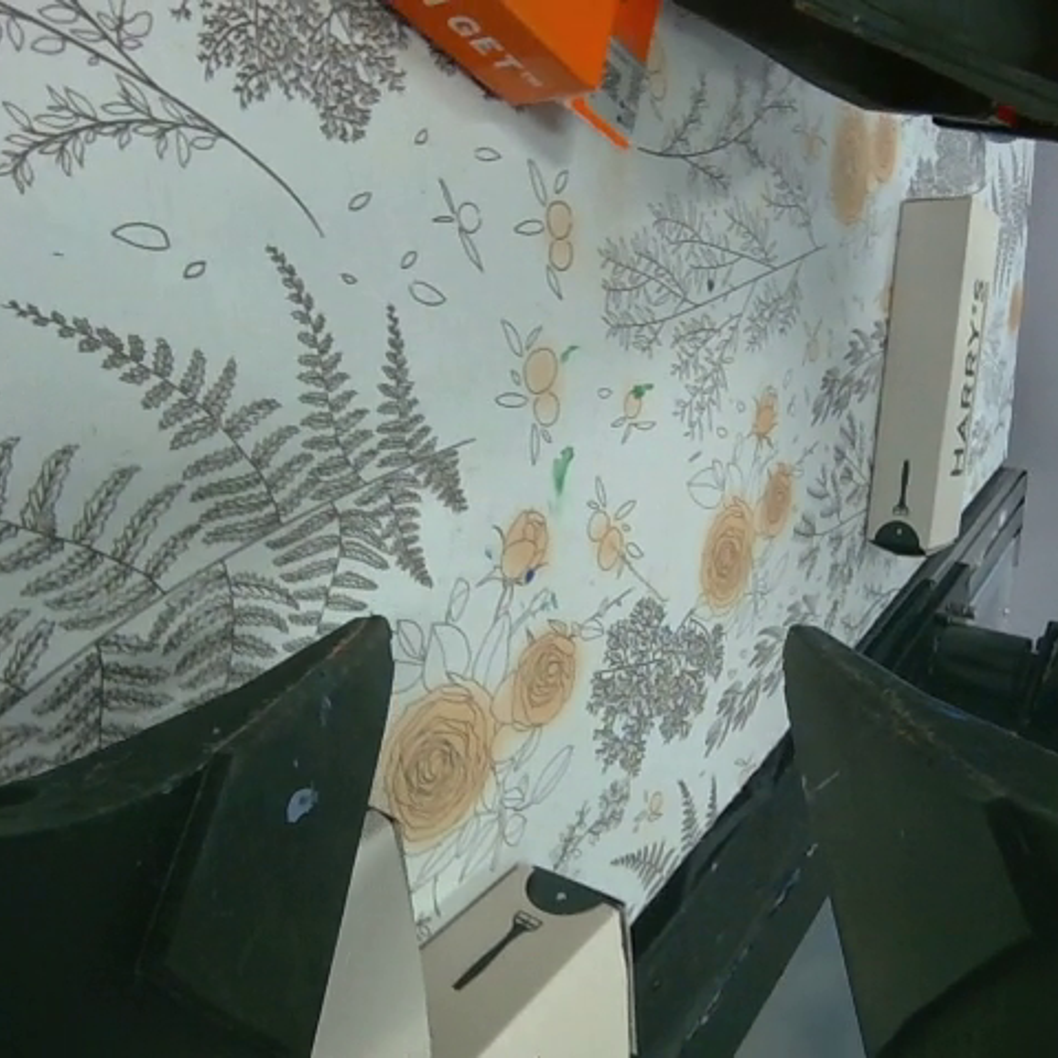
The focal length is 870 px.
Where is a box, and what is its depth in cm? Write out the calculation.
Position in the image: (946, 258)
Edges: (913, 553), (953, 198)
Size in the image = √((953 − 913)² + (553 − 198)²) = 357 px
Physical size ≈ 16.7 cm
Depth = focal length × physical size / size in the image = 870 × 16.7 / 357 = 40.7 cm
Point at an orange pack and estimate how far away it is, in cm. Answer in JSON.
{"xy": [534, 49], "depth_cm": 16.4}
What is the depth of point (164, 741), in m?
0.09
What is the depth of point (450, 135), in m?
0.18
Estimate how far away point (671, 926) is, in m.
0.33
